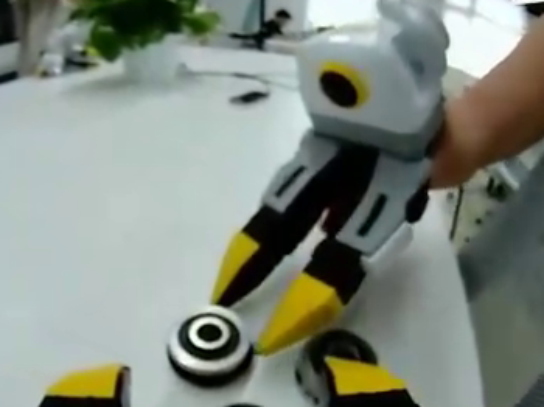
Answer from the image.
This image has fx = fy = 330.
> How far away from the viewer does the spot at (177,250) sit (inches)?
9.2 in
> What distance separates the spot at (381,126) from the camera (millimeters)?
164 mm
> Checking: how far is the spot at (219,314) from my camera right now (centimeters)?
16.8 cm
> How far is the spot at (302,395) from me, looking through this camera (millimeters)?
150 mm
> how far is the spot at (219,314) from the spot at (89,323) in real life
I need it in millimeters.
79 mm
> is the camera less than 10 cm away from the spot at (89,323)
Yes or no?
no
